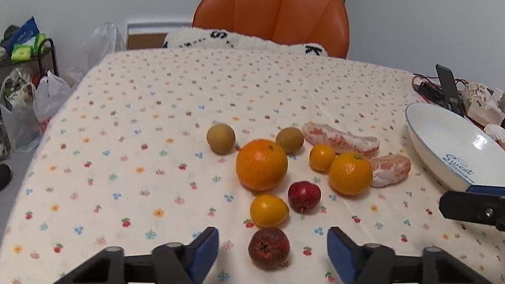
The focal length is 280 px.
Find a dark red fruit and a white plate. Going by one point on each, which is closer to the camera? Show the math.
Dark red fruit: at (269, 244), depth ≈ 16.7 cm
White plate: at (460, 155), depth ≈ 34.5 cm
Compare the depths: 16.7 < 34.5
Closer: dark red fruit
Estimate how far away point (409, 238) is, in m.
0.216
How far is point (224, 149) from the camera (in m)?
0.249
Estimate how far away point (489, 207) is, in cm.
13.4
